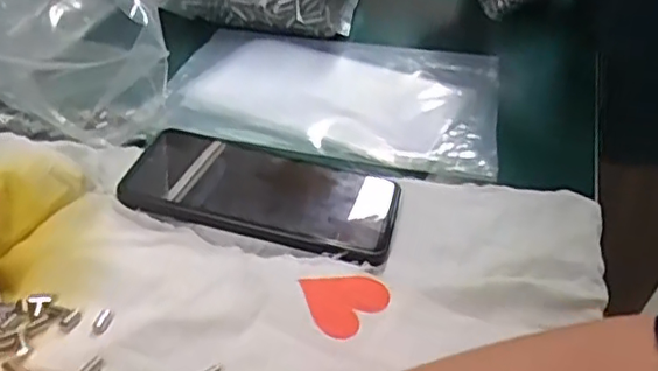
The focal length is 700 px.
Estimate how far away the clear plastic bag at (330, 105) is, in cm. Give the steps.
Edges: (172, 75), (497, 122)
Real size ~ 26.5 cm
Size in the image = sqrt((497 - 172)**2 + (122 - 75)**2) = 328 px
Depth = focal length * real size / size in the image = 700 * 26.5 / 328 = 56.6 cm
